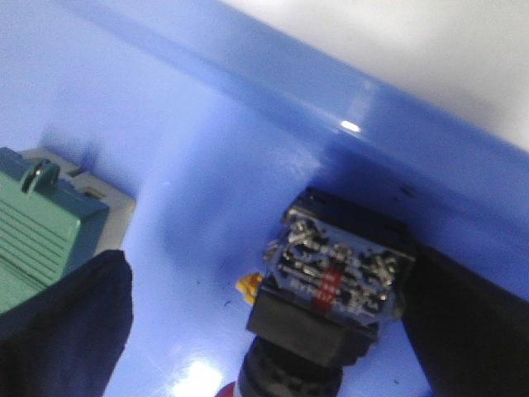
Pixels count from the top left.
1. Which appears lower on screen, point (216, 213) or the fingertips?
The fingertips.
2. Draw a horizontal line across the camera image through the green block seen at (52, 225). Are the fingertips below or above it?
Below.
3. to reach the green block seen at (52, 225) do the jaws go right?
Nope.
